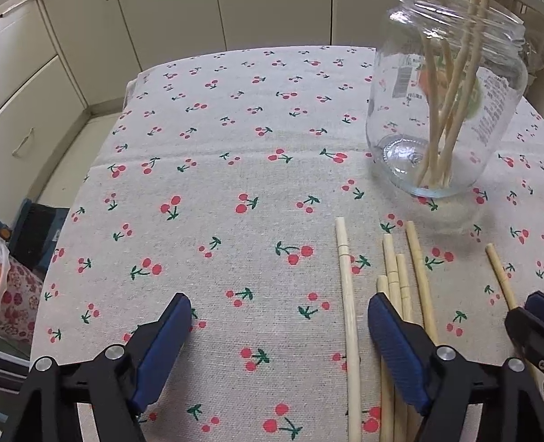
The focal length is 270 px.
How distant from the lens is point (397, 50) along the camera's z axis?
0.10m

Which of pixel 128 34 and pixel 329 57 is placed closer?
pixel 329 57

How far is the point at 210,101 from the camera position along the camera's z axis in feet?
0.74

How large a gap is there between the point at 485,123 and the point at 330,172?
10.0 cm

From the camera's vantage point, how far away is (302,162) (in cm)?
17.4

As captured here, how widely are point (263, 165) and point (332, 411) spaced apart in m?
0.15

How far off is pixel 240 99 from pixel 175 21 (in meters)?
0.85

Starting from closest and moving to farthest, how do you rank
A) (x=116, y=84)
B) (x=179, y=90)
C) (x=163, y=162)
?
(x=163, y=162) < (x=179, y=90) < (x=116, y=84)

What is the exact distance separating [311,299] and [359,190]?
2.89 inches

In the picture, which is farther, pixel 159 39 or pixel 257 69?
pixel 159 39

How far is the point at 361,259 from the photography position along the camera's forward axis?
0.13 m

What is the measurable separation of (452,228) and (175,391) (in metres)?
0.17

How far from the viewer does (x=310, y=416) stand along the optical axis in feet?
0.30

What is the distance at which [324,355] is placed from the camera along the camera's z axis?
108 mm

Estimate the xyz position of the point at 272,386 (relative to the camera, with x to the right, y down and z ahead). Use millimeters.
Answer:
(0, 71, 102)

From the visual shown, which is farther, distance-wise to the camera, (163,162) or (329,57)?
(329,57)

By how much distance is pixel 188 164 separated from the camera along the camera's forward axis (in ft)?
0.59

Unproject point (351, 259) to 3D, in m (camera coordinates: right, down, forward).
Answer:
(0.041, 0.019, 0.135)

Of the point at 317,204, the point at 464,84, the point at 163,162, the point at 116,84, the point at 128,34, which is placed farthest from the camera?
the point at 116,84

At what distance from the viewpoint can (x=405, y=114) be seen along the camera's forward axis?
0.12 metres

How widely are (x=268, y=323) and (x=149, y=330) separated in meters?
0.06

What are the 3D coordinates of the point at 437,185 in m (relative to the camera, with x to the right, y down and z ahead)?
(0.101, -0.022, 0.145)

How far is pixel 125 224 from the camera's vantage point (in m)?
0.16
